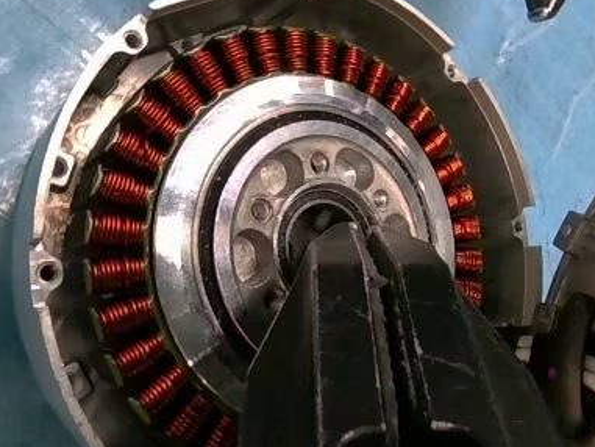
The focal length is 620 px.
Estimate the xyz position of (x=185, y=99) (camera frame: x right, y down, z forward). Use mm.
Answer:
(-18, -20, 96)

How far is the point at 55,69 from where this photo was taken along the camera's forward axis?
114mm

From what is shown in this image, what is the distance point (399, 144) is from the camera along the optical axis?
0.115m

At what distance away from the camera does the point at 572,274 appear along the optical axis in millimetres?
113

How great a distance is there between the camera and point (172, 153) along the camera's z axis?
0.311 feet

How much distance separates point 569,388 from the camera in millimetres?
101

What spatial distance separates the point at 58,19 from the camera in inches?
4.53

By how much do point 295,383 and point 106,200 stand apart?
0.143ft

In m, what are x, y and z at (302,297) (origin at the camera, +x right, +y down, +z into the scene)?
(0.001, 0.009, 0.079)

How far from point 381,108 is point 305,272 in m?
0.043

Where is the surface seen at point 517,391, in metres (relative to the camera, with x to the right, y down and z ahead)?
(0.023, 0.017, 0.064)

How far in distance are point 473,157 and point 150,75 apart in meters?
0.067

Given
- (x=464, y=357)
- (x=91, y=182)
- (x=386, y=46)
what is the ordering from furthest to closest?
(x=386, y=46)
(x=91, y=182)
(x=464, y=357)

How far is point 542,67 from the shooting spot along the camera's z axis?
0.193m

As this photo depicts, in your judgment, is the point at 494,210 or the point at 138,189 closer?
the point at 138,189

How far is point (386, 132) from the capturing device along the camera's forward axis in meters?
0.114

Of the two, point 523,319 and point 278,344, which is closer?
point 278,344

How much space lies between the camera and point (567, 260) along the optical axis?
0.115 meters

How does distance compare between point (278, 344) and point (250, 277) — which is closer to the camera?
point (278, 344)

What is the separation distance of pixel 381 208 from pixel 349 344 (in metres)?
0.050

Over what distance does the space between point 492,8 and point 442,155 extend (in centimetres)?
8.6

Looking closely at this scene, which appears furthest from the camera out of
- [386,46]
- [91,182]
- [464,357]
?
[386,46]

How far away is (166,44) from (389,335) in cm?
5.7
